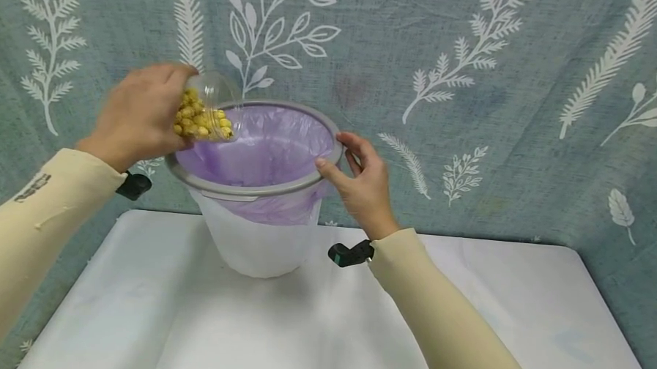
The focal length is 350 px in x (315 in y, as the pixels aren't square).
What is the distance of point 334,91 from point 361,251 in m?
0.322

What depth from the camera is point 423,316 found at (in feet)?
1.190

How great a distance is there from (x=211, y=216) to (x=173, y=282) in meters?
0.233

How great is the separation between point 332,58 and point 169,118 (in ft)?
0.967

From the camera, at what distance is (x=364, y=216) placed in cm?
44.6

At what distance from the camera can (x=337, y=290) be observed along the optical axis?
26.47 inches

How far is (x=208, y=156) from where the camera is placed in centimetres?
60.0

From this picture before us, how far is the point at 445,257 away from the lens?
0.756 meters

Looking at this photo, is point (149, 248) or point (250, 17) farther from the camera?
point (149, 248)

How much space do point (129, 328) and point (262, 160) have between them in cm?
39.6

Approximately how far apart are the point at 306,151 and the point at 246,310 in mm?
337

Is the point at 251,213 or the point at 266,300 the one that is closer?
the point at 251,213

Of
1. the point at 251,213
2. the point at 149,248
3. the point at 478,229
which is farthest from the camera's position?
the point at 478,229

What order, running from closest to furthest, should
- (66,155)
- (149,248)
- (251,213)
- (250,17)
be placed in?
(66,155)
(251,213)
(250,17)
(149,248)

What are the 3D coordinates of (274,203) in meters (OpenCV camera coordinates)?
(-0.073, 0.028, 0.472)

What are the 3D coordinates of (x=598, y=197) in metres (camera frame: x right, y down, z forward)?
(0.507, 0.028, 0.697)

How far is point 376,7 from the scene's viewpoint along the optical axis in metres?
0.530

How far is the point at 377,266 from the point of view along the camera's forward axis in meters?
0.423

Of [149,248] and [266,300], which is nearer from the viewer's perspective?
[266,300]

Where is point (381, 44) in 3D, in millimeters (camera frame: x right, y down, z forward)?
(81, -240, 569)

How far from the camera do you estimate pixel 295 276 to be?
68.4cm

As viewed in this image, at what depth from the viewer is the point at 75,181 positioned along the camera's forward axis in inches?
11.83

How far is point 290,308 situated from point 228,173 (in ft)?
0.976
